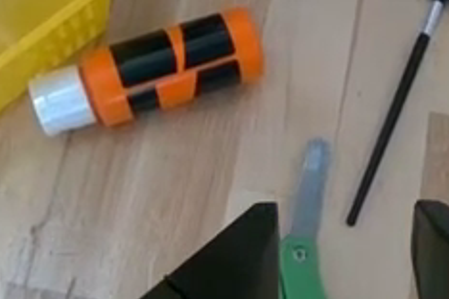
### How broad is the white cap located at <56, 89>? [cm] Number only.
2.2

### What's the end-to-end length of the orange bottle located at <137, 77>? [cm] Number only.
9.9

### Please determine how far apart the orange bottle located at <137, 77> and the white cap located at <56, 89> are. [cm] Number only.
3.3

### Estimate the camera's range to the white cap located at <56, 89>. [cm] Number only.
25.7

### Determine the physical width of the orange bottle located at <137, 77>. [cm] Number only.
3.1

